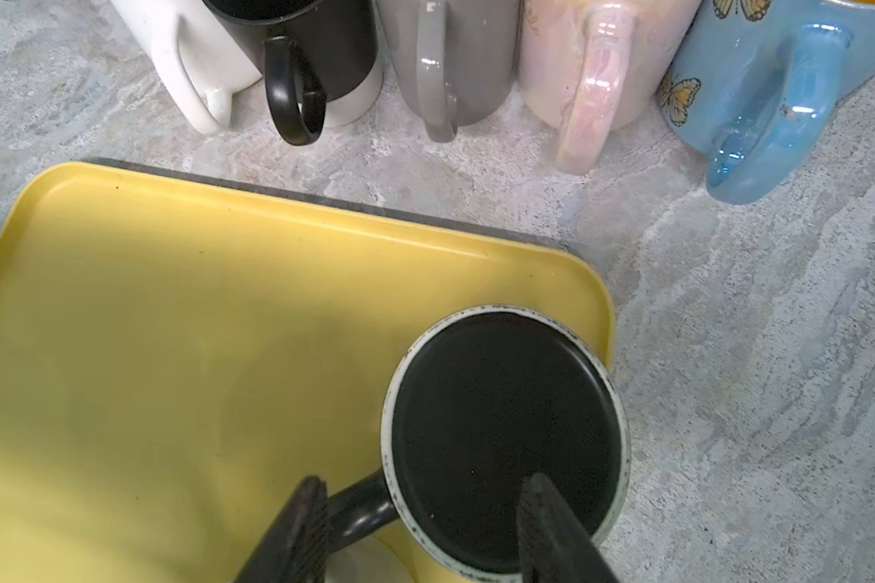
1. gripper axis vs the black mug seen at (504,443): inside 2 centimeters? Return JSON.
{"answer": false}
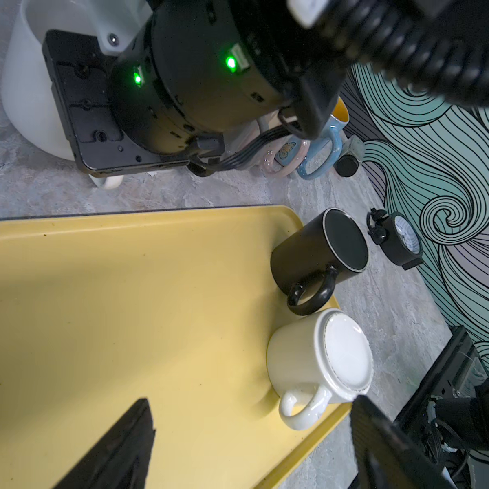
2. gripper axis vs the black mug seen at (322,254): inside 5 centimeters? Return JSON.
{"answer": false}
